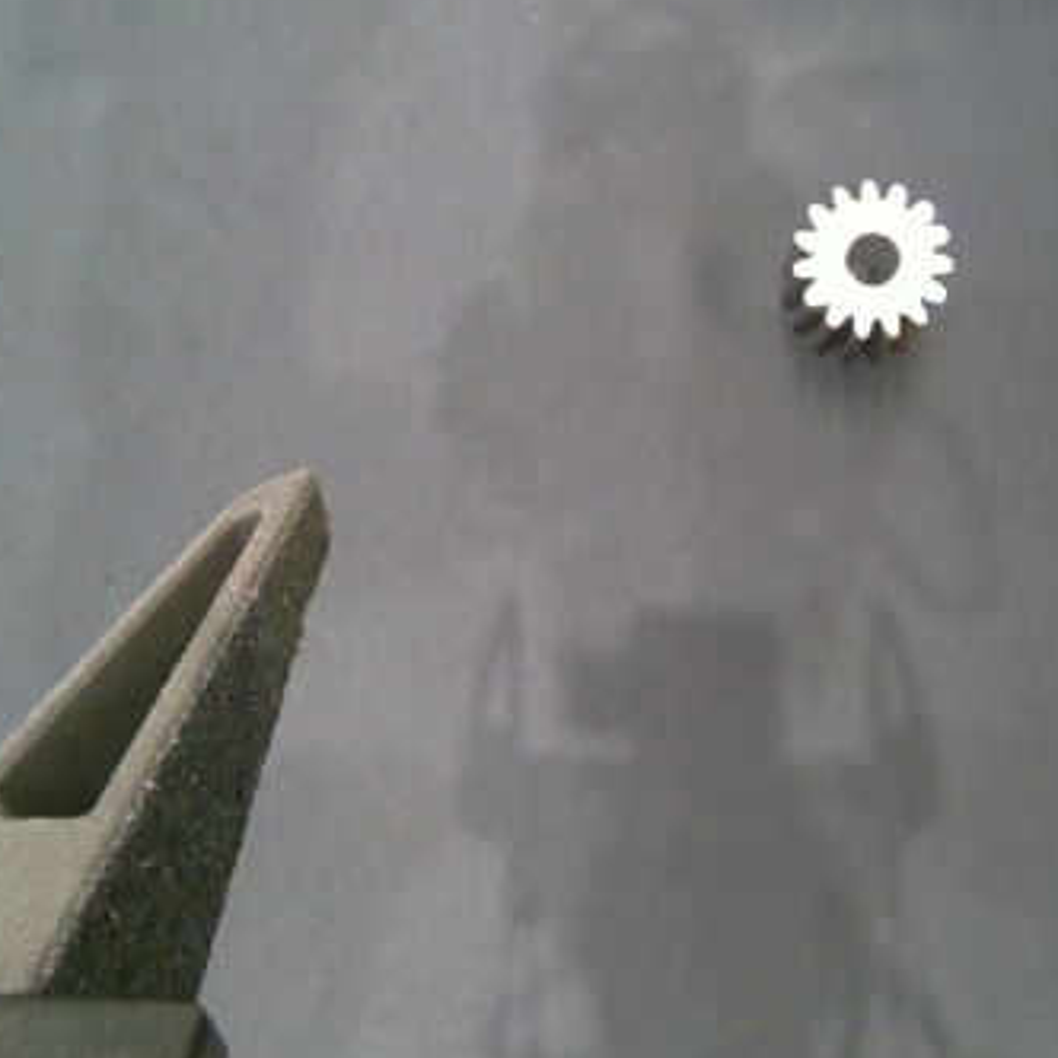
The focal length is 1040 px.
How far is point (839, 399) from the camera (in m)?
0.29
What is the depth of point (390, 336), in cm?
29.4
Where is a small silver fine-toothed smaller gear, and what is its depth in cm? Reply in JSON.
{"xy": [865, 272], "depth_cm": 28.2}
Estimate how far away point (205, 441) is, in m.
0.29
